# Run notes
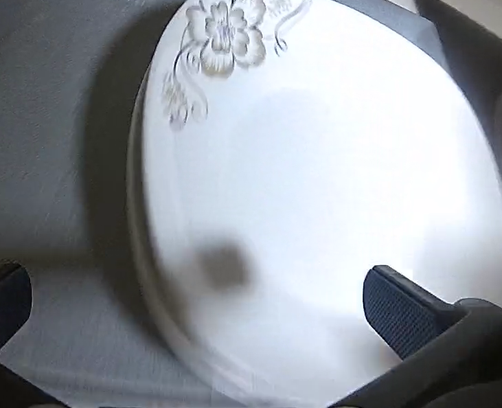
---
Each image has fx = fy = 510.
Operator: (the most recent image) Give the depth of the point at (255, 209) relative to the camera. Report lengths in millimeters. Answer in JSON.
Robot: {"value_mm": 232}
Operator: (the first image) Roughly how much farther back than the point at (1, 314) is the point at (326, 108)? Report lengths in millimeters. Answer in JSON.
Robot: {"value_mm": 164}
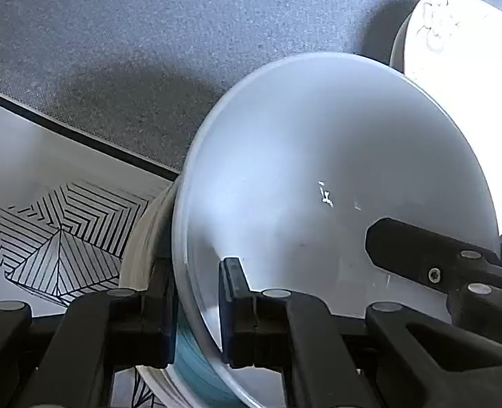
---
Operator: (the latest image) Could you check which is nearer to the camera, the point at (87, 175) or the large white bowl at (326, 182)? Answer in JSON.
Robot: {"value": "large white bowl at (326, 182)"}
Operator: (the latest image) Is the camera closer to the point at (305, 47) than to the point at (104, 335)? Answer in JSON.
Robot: {"value": false}
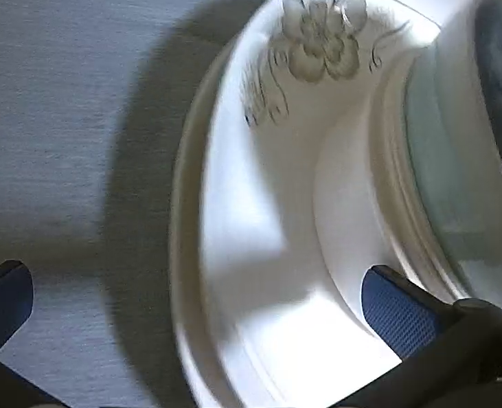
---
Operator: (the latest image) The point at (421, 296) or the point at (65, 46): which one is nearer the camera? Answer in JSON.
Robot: {"value": "point at (421, 296)"}
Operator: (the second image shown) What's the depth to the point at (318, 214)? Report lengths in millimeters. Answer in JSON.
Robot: {"value_mm": 191}
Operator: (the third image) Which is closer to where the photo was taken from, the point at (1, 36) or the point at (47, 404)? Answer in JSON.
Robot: {"value": "point at (47, 404)"}
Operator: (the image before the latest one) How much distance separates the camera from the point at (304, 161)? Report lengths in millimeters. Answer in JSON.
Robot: {"value_mm": 179}
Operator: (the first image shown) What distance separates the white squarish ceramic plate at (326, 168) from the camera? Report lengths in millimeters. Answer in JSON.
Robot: {"value_mm": 262}
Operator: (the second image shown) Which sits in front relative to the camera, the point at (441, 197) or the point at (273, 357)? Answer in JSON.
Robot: {"value": "point at (273, 357)"}
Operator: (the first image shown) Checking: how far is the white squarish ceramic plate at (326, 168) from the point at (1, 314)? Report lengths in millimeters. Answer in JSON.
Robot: {"value_mm": 185}
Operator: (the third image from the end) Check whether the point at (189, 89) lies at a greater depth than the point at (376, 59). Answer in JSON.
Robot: {"value": false}
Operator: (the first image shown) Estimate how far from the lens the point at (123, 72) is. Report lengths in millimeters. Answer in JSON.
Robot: {"value_mm": 238}
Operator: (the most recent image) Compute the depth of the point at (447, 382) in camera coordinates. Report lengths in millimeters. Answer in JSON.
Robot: {"value_mm": 76}
